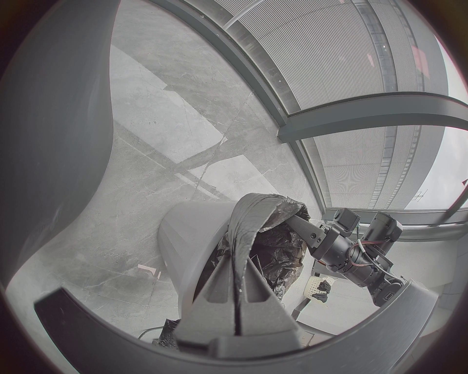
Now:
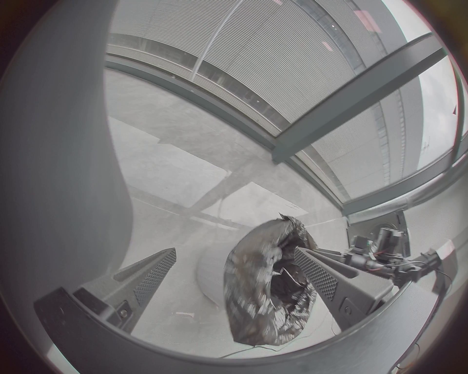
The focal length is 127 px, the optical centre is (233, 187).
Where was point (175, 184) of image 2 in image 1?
[166, 121]
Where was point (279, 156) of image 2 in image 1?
[285, 136]
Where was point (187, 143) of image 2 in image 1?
[193, 82]
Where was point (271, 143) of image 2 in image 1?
[283, 119]
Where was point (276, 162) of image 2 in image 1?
[280, 140]
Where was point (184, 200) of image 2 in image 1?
[170, 141]
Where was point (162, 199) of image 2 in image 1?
[145, 134]
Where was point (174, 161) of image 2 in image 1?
[172, 96]
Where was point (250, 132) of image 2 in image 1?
[265, 99]
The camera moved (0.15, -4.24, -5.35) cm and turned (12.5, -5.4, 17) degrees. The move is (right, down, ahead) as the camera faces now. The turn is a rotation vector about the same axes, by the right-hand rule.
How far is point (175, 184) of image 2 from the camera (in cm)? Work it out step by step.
Same point in image 1: (166, 121)
Lens distortion: too large to triangulate
Depth ≈ 38.3 cm
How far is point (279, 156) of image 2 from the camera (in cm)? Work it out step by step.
Same point in image 1: (285, 136)
Lens distortion: small
Corrected for the turn = (285, 136) rotated by (-12.5, 5.4, -17) degrees = (282, 151)
Disparity in y = 151 - 156 = -5 px, too small to triangulate
Depth ≈ 71.1 cm
